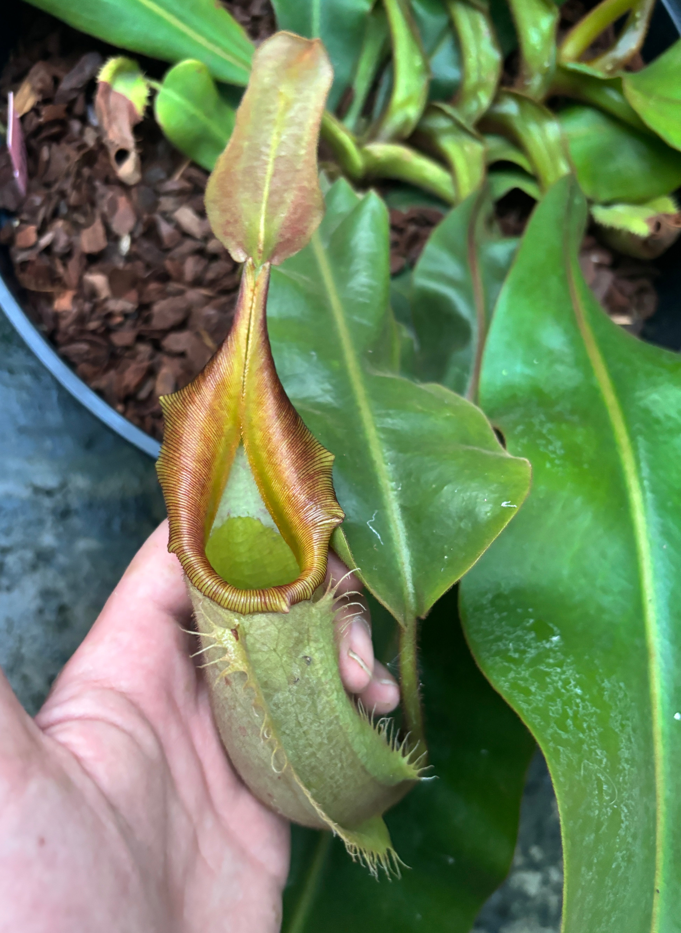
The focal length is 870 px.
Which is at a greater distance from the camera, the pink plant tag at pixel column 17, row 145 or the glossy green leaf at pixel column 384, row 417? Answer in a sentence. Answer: Between the pink plant tag at pixel column 17, row 145 and the glossy green leaf at pixel column 384, row 417, the one lying at greater depth is the pink plant tag.
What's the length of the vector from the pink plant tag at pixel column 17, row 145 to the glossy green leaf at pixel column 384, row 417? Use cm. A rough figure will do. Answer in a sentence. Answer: A string stretched from the pink plant tag at pixel column 17, row 145 to the glossy green leaf at pixel column 384, row 417 would measure 26 cm.
